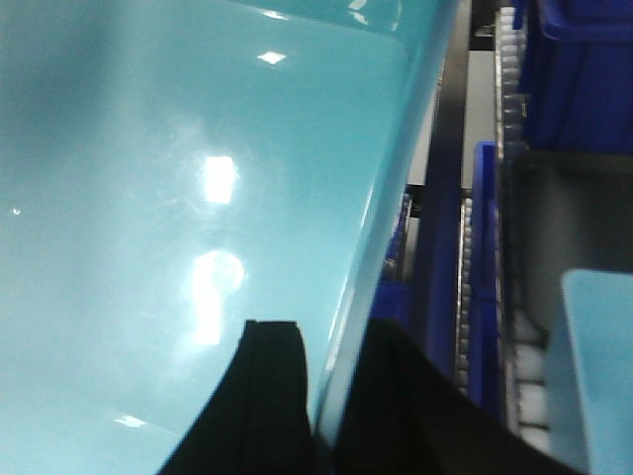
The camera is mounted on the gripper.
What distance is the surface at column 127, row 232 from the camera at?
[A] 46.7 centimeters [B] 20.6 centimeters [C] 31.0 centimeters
[B]
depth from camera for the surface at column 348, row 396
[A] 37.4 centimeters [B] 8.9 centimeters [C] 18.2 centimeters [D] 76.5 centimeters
[B]
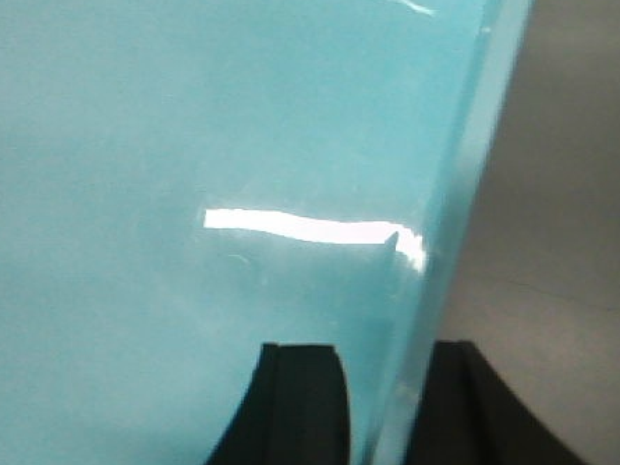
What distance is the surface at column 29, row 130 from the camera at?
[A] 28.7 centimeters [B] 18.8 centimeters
[B]
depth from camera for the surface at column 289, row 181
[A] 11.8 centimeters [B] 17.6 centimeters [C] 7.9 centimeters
[B]
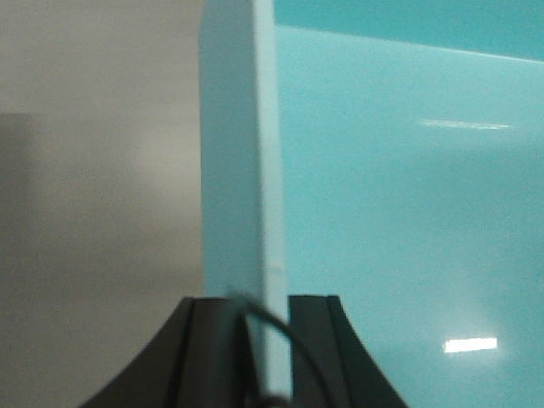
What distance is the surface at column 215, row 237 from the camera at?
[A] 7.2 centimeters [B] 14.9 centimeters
[B]
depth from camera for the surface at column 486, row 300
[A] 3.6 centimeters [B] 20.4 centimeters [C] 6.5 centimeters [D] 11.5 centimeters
[B]
